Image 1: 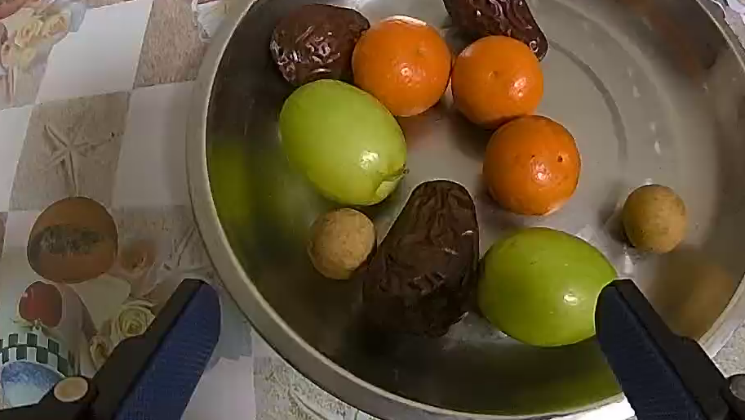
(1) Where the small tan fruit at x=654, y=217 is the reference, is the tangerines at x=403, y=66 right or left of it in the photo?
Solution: left
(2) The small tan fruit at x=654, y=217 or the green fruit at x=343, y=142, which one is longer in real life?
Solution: green fruit
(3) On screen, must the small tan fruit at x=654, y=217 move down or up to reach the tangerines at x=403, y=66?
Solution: up
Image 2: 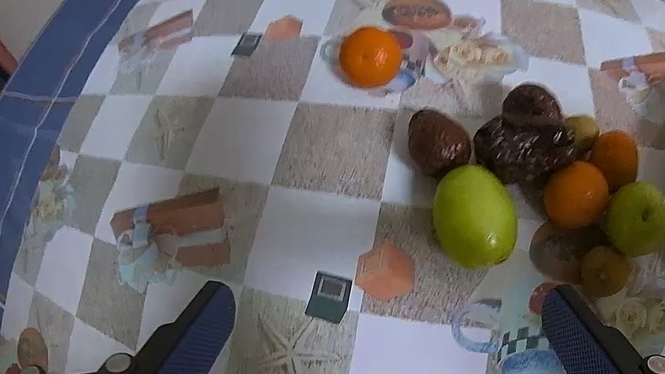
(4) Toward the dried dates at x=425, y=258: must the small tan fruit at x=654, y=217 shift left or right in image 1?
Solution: left
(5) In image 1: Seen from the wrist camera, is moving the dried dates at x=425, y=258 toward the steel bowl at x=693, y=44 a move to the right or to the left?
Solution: right
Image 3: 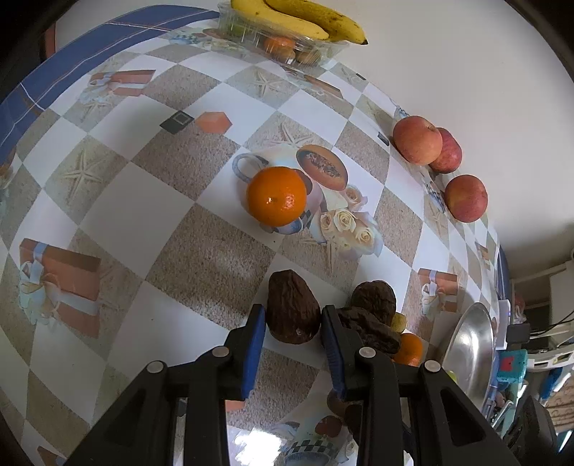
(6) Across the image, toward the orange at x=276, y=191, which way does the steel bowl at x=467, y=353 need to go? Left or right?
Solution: left
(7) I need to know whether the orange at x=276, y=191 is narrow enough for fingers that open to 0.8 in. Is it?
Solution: No.
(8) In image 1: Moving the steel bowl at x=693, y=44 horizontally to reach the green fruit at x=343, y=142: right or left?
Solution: left
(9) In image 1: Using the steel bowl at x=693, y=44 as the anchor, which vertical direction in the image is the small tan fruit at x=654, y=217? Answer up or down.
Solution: down
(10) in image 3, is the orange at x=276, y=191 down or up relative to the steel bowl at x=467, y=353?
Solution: up
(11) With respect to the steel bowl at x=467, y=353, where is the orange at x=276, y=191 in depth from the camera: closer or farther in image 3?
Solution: closer
